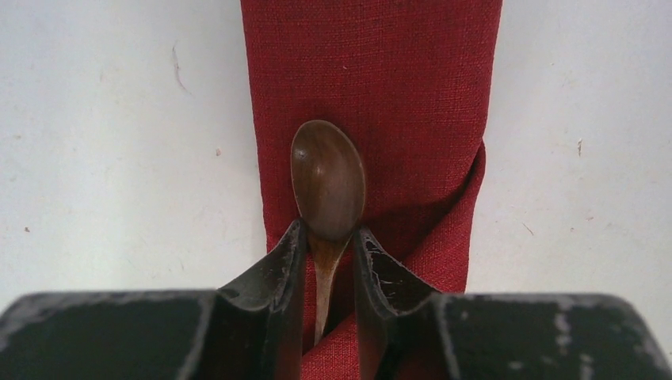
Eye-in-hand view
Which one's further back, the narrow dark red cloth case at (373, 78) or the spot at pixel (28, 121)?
That's the spot at pixel (28, 121).
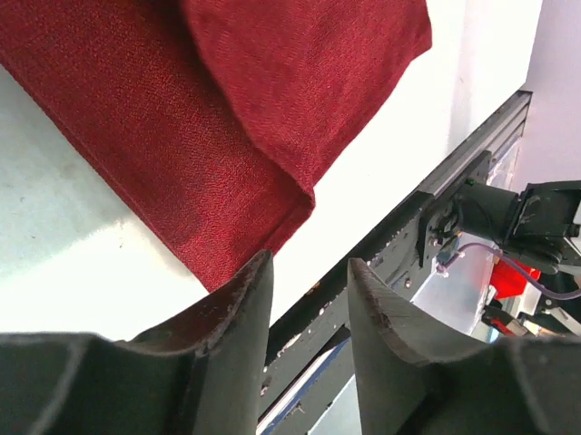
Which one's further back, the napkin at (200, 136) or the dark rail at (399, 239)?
That's the dark rail.
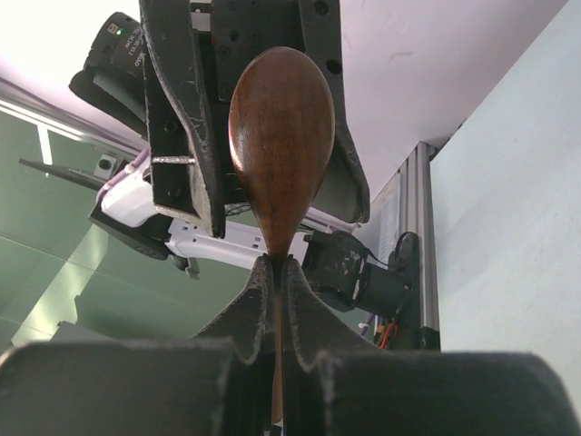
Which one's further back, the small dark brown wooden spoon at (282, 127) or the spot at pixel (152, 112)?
That's the spot at pixel (152, 112).
